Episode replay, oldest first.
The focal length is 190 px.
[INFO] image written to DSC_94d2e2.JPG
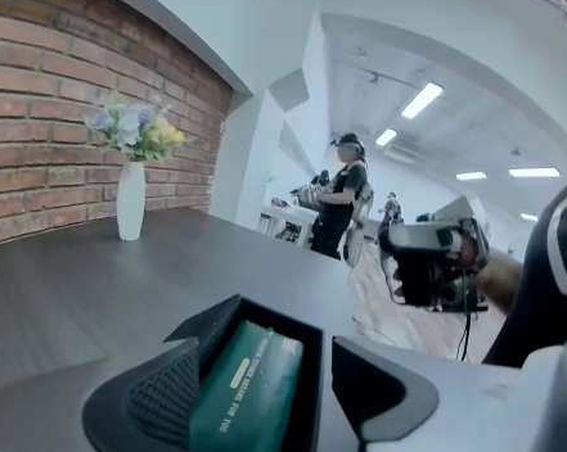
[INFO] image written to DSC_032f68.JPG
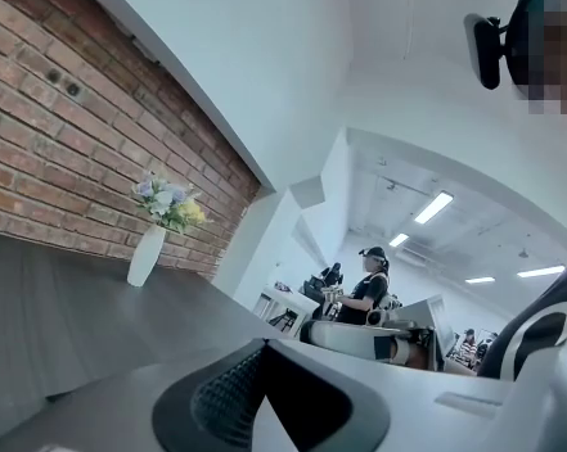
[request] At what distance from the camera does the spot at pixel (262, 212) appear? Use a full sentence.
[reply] Looking through the camera, the spot at pixel (262, 212) is about 1.246 m away.
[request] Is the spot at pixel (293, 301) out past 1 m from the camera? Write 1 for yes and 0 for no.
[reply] 1
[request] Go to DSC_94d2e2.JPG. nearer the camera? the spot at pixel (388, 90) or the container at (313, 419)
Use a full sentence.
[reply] Of the spot at pixel (388, 90) and the container at (313, 419), the camera is closer to the container at (313, 419).
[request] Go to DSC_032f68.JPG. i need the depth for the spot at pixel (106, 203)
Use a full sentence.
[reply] Judging by eye, the spot at pixel (106, 203) is 0.503 m from the camera.
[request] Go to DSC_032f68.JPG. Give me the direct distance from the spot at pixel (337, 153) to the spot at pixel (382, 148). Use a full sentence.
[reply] The real-world distance between the spot at pixel (337, 153) and the spot at pixel (382, 148) is approximately 0.386 m.
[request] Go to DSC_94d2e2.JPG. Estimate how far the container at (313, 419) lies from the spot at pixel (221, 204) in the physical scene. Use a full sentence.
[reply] The straight-line distance between the spot at pixel (221, 204) and the container at (313, 419) is 1.125 m.
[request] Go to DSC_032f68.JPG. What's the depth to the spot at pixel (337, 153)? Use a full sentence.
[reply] Looking through the camera, the spot at pixel (337, 153) is about 1.398 m away.
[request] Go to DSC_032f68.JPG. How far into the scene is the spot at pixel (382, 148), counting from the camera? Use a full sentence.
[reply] Seen from the camera, the spot at pixel (382, 148) lies at a depth of 1.427 m.
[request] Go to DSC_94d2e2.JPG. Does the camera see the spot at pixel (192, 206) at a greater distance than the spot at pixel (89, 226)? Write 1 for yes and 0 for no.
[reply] 1
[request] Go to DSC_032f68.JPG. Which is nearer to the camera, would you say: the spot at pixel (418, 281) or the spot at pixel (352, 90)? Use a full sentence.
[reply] Measured from the camera, the closer of the spot at pixel (418, 281) and the spot at pixel (352, 90) is the spot at pixel (352, 90).
